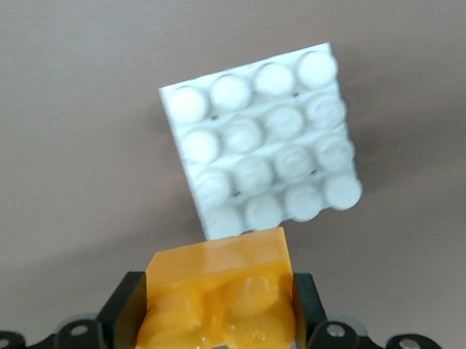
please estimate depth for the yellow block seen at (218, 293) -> 14.7 cm
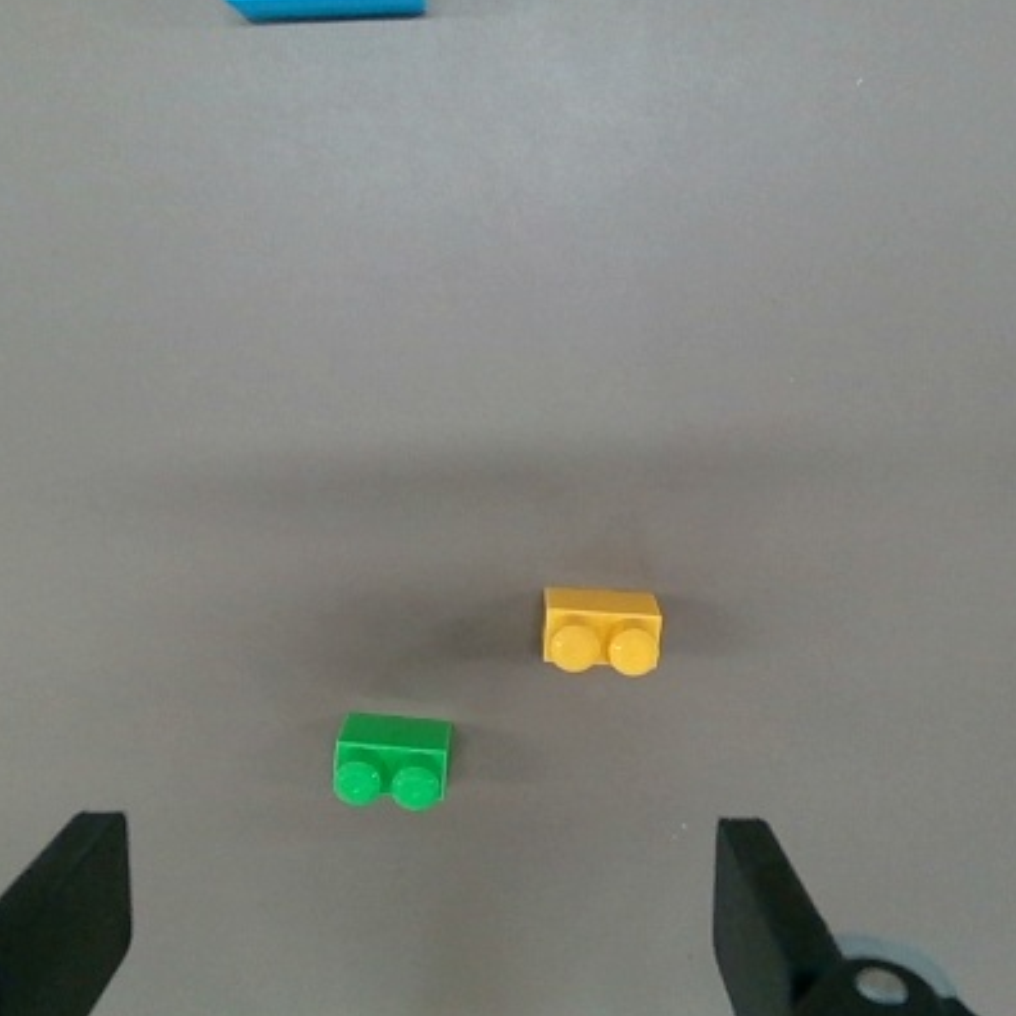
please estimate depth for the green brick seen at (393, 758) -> 55.0 cm
